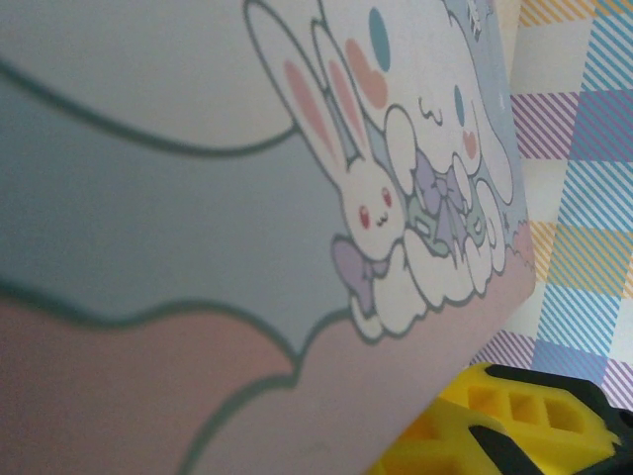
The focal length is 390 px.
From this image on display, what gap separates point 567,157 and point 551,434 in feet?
1.705

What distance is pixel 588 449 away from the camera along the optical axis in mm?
113

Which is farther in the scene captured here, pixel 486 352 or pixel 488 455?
pixel 486 352

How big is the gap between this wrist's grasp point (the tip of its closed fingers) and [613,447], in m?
0.097

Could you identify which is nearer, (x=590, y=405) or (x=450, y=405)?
(x=450, y=405)

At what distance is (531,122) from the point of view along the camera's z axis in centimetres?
54.1

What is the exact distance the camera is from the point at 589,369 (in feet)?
1.784

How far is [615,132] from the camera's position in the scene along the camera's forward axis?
0.488 m

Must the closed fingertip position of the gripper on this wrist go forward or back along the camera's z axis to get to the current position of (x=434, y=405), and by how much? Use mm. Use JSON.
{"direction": "back", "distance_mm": 25}

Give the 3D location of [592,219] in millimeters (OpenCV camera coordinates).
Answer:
(378, -26, 515)

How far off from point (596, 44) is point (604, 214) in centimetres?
21.6

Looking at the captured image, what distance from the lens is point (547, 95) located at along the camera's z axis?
0.525 metres

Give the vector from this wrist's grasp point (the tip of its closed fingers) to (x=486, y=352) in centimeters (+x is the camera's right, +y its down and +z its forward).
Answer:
(28.4, 15.0, 53.4)

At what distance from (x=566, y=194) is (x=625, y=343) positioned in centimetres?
21.4

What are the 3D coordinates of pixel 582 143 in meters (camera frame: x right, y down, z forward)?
(0.360, -0.126, 0.510)

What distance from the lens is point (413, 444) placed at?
2.28 inches

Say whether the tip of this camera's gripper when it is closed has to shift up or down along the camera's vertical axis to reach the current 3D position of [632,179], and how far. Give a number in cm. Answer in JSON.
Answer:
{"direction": "up", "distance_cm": 11.0}

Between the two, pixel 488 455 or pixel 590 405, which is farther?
pixel 590 405

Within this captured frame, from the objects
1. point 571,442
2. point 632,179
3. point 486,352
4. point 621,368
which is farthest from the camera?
point 486,352

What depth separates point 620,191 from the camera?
49.4 centimetres

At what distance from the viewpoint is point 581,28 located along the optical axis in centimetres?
49.4

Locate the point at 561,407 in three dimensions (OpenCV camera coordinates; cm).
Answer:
(8.2, 5.5, 12.6)

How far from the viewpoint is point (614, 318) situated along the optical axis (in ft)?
1.698

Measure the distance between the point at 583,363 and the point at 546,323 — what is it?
70 millimetres

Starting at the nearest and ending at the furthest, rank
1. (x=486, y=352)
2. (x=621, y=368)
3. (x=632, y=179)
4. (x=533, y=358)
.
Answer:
(x=632, y=179)
(x=621, y=368)
(x=533, y=358)
(x=486, y=352)

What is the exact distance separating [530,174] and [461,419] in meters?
0.580

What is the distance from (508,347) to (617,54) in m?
0.424
